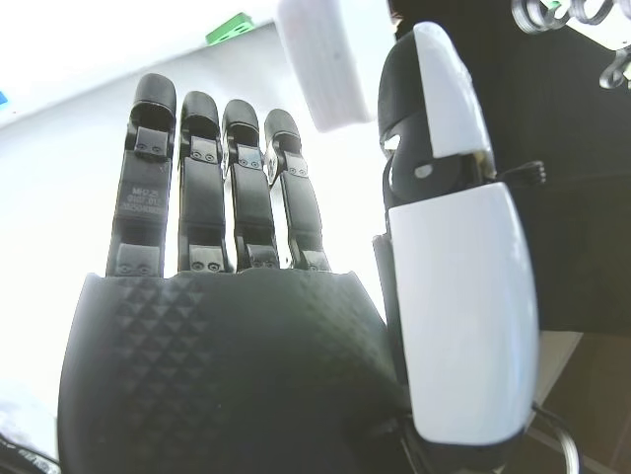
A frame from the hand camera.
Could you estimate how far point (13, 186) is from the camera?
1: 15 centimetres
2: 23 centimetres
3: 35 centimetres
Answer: 3
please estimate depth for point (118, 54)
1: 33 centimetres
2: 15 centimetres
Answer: 1
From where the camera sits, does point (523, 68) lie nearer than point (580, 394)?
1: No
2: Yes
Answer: 2
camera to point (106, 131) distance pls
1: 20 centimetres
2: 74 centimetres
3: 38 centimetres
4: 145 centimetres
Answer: 3
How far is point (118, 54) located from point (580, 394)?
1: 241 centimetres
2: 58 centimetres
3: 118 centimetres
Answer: 1
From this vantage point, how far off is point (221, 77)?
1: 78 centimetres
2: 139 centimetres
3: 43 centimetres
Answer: 3
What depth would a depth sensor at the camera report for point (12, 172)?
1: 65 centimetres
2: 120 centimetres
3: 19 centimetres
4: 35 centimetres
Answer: 4
